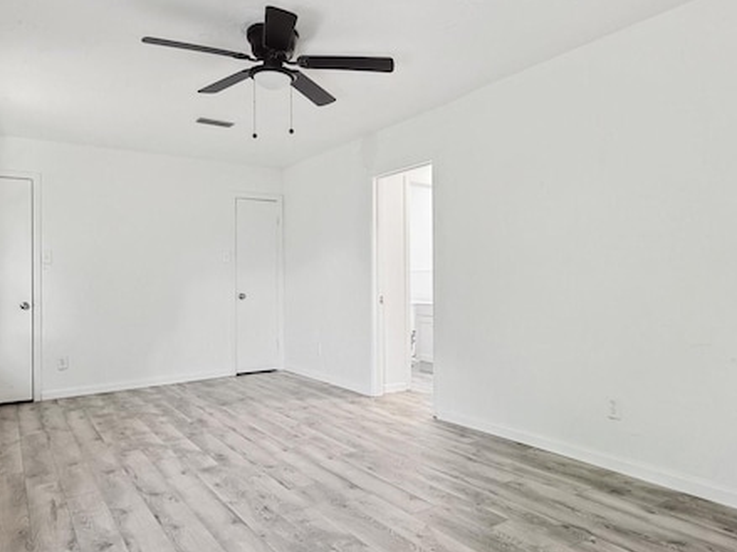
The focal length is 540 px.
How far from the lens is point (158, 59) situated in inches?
133

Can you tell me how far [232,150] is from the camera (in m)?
5.75

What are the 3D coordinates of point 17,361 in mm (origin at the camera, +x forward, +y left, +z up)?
(5053, 3339, -818)

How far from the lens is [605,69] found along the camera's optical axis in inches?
126

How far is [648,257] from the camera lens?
300 centimetres

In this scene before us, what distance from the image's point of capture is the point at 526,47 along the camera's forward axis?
3.30 metres

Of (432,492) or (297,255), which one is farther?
(297,255)

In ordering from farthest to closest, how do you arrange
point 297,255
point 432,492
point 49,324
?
point 297,255 → point 49,324 → point 432,492

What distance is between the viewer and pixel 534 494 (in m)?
2.82

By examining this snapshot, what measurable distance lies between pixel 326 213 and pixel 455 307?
2.20m

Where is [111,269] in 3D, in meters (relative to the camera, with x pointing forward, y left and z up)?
(5.55, 2.67, 0.07)

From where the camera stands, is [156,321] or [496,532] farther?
[156,321]

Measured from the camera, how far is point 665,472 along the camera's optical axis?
9.52 feet

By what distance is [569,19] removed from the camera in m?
2.95

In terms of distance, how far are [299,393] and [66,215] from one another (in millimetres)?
2926

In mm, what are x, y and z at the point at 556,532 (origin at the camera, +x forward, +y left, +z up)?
(2391, -842, -1152)

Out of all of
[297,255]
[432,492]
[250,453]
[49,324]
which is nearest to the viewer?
[432,492]

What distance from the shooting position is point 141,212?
5.74 metres

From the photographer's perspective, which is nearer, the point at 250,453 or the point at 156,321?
the point at 250,453

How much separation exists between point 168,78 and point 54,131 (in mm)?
1984

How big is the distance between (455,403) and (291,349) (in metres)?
2.82

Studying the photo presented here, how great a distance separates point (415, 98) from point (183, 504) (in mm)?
3186

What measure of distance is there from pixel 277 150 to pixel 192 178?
1.09 metres
